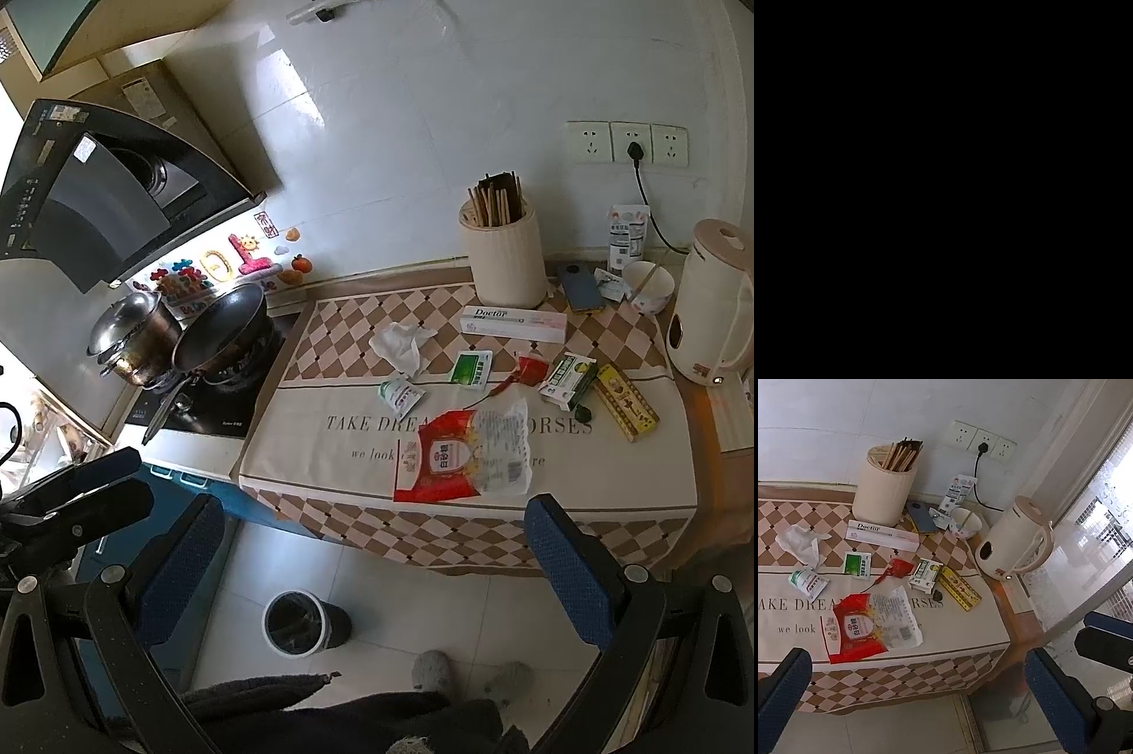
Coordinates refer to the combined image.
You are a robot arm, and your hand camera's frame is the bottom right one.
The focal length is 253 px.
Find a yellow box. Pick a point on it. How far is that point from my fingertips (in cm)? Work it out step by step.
Where the fingertips would meet: pixel (915, 637), depth ≈ 13.1 cm
Yellow box: pixel (959, 589), depth ≈ 66.0 cm
Ahead = object depth − fingertip depth = 66.0 − 13.1 = 52.9 cm
Right of the fingertips ≈ 11.4 cm
Down from the fingertips ≈ 1.3 cm
Distance = √(ahead² + right² + down²) = √(52.9² + 11.4² + 1.3²) = 54.1 cm
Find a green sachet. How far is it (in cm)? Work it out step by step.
Pixel: (855, 564)
Opposite edges: (844, 563), (870, 565)
Span in pixels = √((870 − 844)² + (565 − 563)²) = 26 px
True span ≈ 6.7 cm
Distance from the camera = focal length × true span ÷ span in pixels = 253 × 6.7 ÷ 26 = 65.2 cm
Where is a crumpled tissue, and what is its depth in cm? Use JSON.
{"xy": [801, 543], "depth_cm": 59.9}
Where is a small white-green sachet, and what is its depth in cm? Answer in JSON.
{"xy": [808, 582], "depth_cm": 52.8}
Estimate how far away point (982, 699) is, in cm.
111.1
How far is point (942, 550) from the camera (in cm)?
76.8
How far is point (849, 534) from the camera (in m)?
0.67
